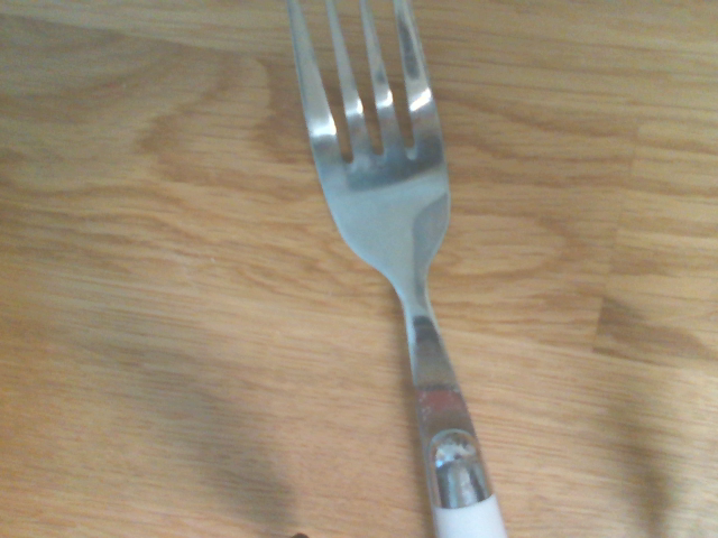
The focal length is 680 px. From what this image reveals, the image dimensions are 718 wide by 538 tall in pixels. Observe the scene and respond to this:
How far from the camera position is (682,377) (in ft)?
0.489

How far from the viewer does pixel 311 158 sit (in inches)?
5.73

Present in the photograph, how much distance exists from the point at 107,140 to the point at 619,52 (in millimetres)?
109

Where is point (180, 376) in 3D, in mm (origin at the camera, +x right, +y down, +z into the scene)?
(-40, 25, 150)

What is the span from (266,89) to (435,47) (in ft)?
0.120

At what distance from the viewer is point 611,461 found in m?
0.150

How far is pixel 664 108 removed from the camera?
144 mm

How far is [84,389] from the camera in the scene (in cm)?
15.0

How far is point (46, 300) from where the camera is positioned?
0.489ft

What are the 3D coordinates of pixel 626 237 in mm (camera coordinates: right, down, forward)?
(57, -6, 147)

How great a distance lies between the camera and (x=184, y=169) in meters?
0.146

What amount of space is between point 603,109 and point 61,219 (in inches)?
4.63

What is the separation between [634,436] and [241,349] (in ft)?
0.289

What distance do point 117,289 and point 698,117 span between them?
12.9 centimetres

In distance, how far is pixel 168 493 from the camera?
0.497ft

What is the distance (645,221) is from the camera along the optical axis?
14.6cm

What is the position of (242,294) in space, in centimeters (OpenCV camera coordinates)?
(-2.6, 0.7, 14.8)

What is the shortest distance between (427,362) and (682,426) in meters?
0.057
